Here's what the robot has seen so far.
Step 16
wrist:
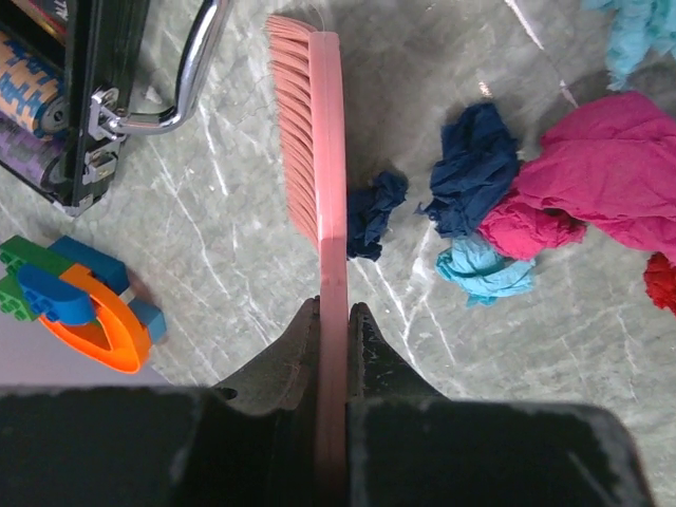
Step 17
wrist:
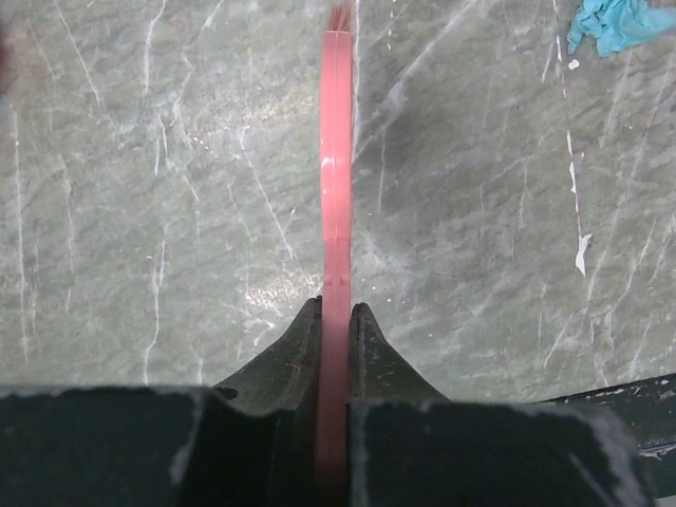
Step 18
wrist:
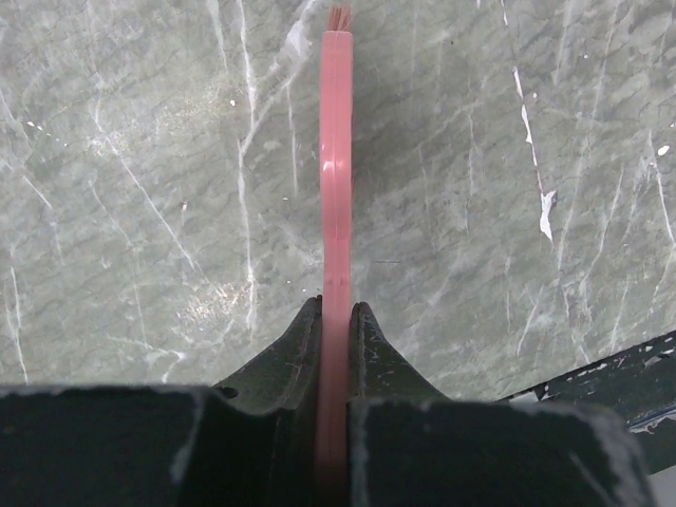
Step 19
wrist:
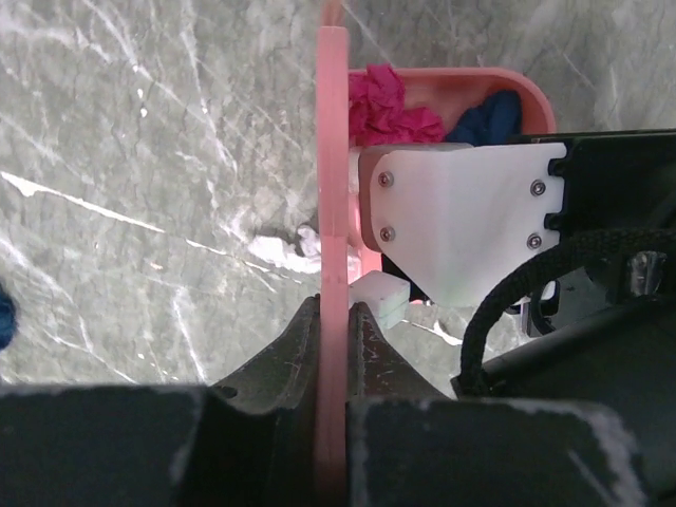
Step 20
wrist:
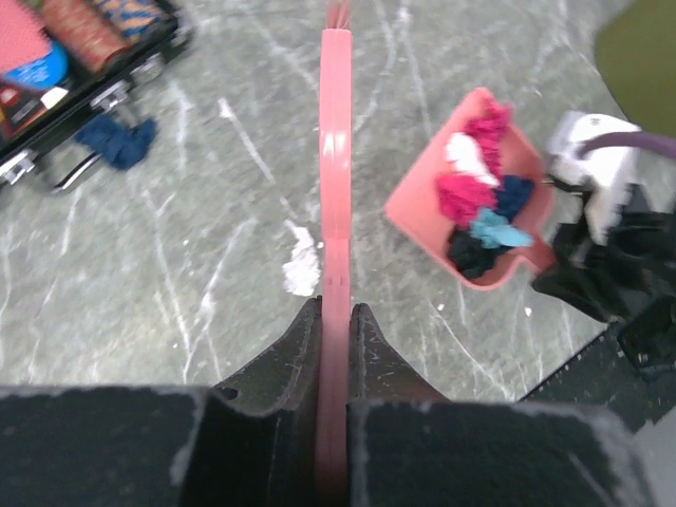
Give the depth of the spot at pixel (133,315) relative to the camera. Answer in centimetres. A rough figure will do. 42 cm.
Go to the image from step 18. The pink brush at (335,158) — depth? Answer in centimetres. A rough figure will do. 14 cm.
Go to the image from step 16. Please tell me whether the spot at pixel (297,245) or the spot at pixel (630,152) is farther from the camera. The spot at pixel (297,245).
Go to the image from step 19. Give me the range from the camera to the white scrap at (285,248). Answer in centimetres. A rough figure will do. 31 cm.
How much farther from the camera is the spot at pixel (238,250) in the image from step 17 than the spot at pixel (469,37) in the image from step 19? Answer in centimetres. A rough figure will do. 9 cm.
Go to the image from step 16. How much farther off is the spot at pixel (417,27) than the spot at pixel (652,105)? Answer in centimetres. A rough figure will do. 3 cm.
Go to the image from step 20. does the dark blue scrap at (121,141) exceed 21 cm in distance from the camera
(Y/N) Y.
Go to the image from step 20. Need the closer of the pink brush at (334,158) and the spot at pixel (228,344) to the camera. The pink brush at (334,158).
